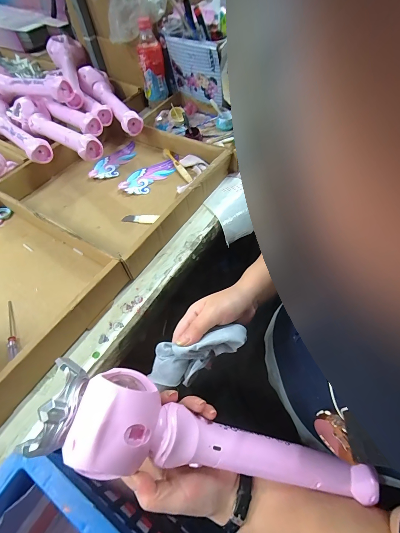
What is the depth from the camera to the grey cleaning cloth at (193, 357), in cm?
31.1
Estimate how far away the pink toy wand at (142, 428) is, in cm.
25.2
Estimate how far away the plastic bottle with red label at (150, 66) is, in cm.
68.5
